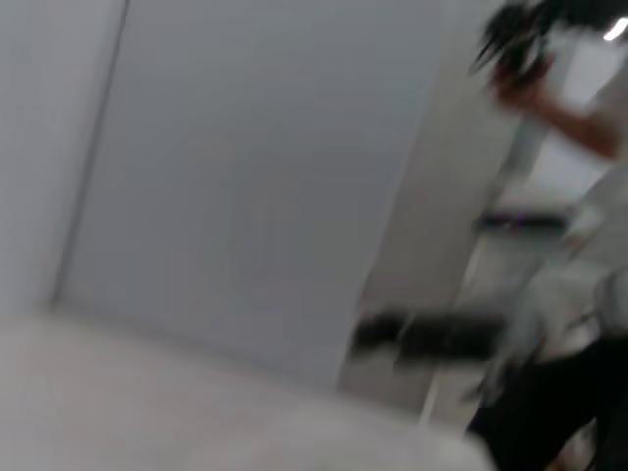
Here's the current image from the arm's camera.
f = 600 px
Q: Range to pixel (242, 82)? Round it.
A: 76 cm
Q: Work out how far pixel (118, 402) is from pixel (242, 82). Round it.
A: 41 cm
Q: If I drew a straight line from pixel (26, 221) to pixel (309, 402), how long would it be? Round it.
A: 39 cm
Q: Is pixel (309, 402) less than 200 cm out from the lens? (yes/no)
A: Yes
Q: what is distance of pixel (118, 402) to the camera
Round it.
A: 61 cm
Q: Give me the range from the camera to pixel (20, 208). Round it.
A: 66 cm
